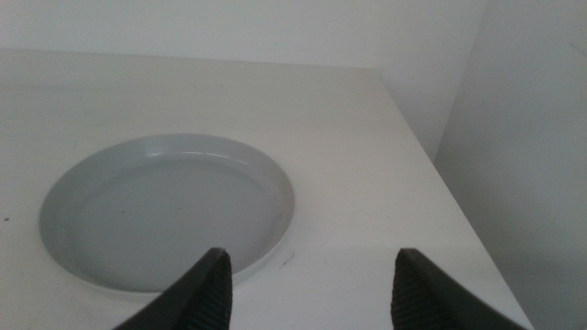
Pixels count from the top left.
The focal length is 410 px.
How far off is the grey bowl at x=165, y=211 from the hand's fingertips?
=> About 24.1 centimeters straight-line.
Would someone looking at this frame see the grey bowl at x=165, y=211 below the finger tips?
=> No.
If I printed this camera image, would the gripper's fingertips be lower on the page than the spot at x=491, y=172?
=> Yes.
